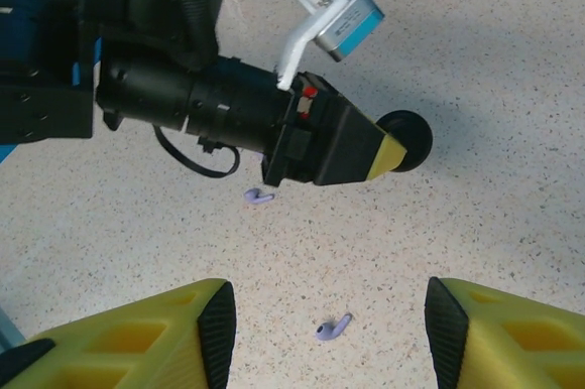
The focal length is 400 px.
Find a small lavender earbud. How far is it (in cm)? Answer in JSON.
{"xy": [328, 331], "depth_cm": 33.4}
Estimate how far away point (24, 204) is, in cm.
54.7
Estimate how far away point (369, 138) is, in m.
0.26
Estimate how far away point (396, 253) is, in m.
0.36
